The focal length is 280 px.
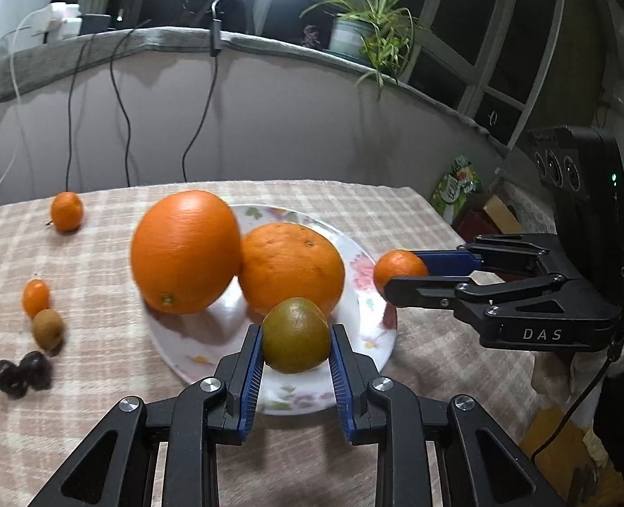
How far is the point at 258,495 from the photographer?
0.328 ft

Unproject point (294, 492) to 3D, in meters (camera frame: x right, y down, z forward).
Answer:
(-0.007, 0.129, 0.106)

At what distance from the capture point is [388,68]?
365mm

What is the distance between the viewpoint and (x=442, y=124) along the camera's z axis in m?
0.65

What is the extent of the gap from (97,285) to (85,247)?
0.05 meters

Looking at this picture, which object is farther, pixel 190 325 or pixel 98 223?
pixel 98 223

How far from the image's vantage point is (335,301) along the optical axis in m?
0.17

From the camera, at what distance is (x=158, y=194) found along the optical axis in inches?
10.54

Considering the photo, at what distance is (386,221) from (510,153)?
96.5cm

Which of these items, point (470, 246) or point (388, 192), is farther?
point (388, 192)

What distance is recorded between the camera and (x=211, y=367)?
0.13m

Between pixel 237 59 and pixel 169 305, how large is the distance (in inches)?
16.76

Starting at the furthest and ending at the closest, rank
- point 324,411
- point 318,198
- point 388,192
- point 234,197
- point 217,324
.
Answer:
point 388,192
point 318,198
point 234,197
point 217,324
point 324,411

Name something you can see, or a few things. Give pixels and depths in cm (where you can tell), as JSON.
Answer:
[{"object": "small mandarin", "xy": [398, 269], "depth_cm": 16.5}, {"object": "flowered white plate", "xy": [364, 278], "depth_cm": 22.0}, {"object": "kumquat", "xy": [36, 297]}, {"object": "potted plant", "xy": [359, 27]}, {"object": "green-brown round fruit", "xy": [295, 334], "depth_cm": 10.3}, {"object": "small brown fruit", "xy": [48, 330]}]

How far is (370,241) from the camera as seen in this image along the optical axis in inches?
12.45

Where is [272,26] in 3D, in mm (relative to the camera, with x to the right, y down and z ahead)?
(-150, -967, 857)

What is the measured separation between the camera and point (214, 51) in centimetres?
30.5

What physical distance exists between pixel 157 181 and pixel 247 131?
0.20 m
